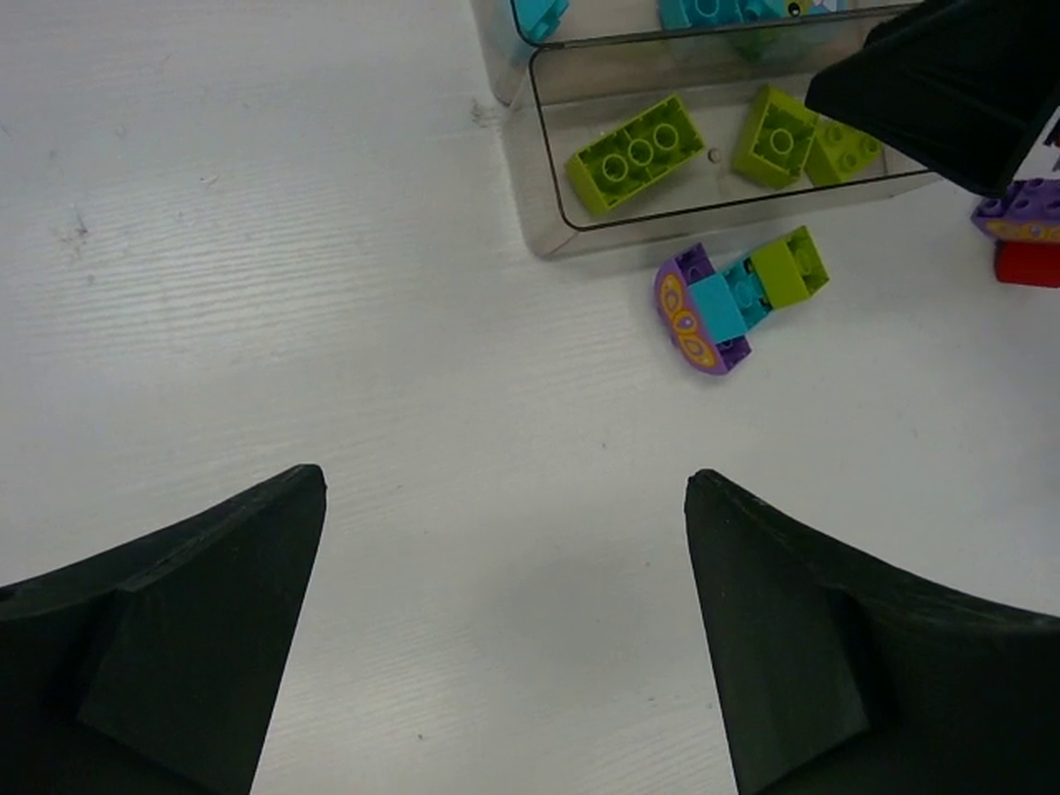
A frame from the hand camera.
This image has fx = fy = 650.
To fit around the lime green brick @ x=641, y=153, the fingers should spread 3.1 centimetres.
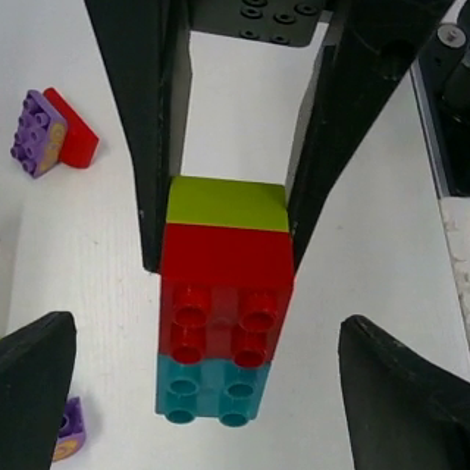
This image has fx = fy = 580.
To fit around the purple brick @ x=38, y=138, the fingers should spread 3.4 centimetres.
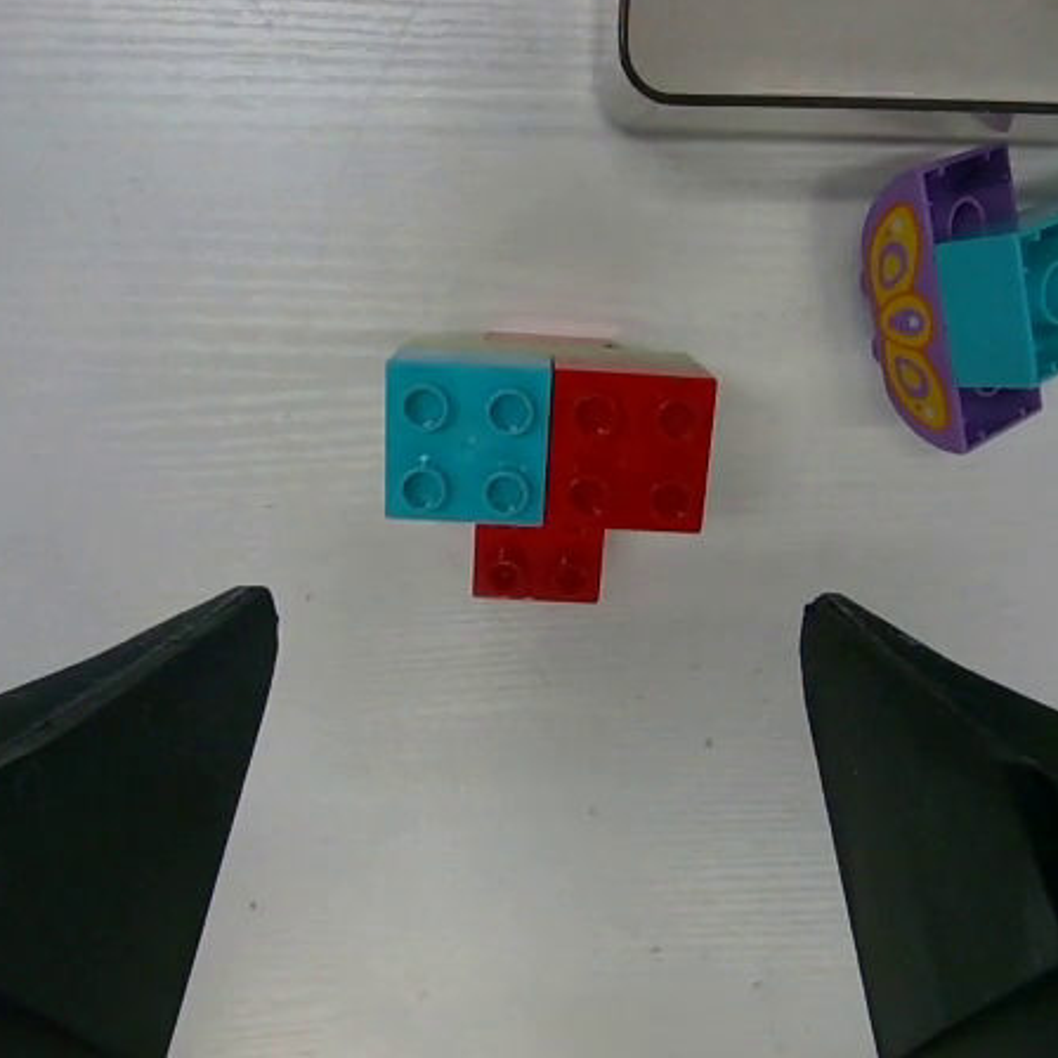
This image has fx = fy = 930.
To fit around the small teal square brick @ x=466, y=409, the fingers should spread 3.1 centimetres.
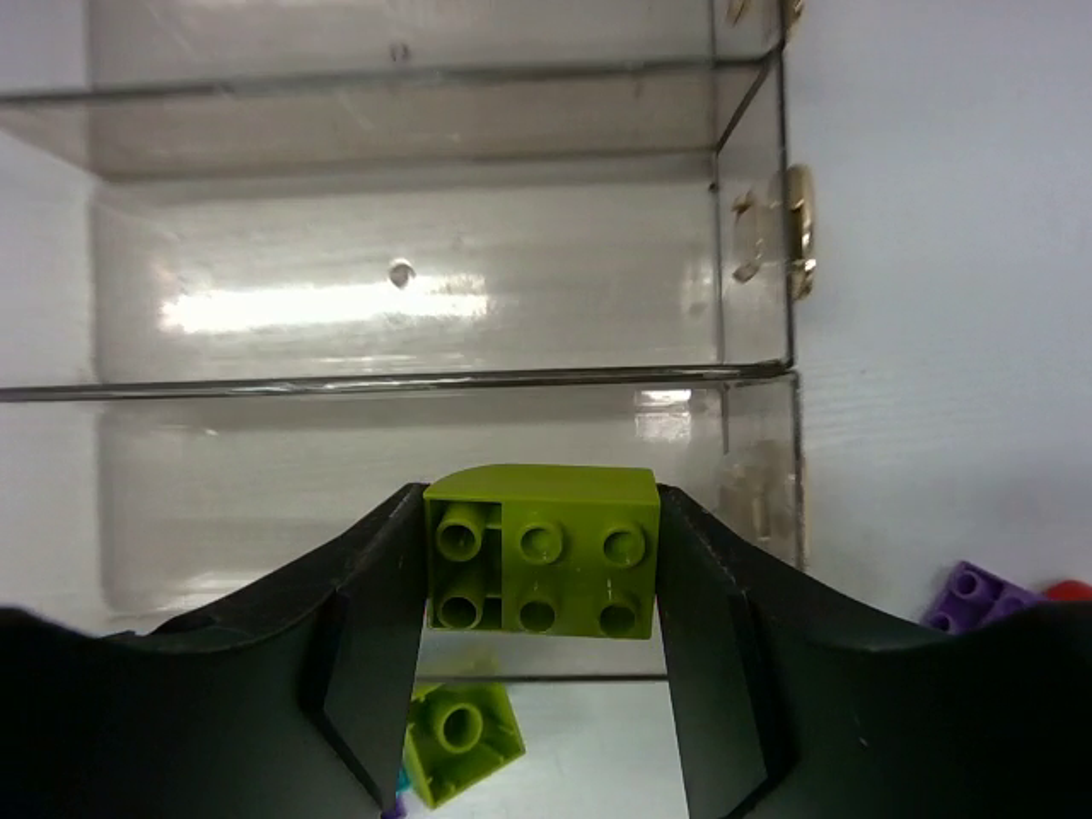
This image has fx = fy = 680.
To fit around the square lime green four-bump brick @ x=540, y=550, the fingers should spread 4.4 centimetres.
